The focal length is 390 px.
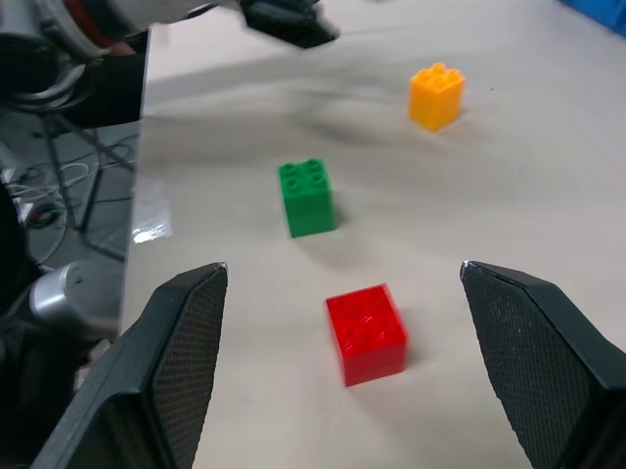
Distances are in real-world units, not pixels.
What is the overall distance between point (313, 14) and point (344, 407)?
24.5 centimetres

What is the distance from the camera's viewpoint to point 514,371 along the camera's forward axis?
0.077m

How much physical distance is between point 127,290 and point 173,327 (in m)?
0.210

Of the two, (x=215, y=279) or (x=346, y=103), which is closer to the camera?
(x=215, y=279)

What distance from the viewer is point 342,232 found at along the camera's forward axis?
0.260m

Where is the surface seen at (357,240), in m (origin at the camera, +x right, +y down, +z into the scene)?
(0.031, 0.004, 0.254)

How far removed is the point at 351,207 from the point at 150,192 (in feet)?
0.534

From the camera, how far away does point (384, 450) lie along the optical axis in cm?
16.9

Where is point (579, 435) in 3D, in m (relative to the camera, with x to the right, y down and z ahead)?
(0.042, 0.031, 0.061)

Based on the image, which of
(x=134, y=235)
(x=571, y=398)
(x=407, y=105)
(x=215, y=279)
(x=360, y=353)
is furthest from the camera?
(x=407, y=105)

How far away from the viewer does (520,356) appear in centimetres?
7.5

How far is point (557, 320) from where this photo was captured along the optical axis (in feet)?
0.221

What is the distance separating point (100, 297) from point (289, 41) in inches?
11.81

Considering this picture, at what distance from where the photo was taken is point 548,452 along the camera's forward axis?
0.220 feet

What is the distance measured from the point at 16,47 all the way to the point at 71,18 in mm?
46

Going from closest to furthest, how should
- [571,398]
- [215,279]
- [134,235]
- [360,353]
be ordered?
[571,398] < [215,279] < [360,353] < [134,235]

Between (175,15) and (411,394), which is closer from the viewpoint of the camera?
(411,394)

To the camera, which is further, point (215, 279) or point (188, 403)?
point (215, 279)

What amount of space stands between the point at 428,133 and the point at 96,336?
1.201 ft

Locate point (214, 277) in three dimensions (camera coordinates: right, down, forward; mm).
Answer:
(-22, 10, 92)

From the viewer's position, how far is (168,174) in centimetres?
32.4

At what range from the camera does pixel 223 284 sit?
101mm

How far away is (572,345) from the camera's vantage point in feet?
0.205
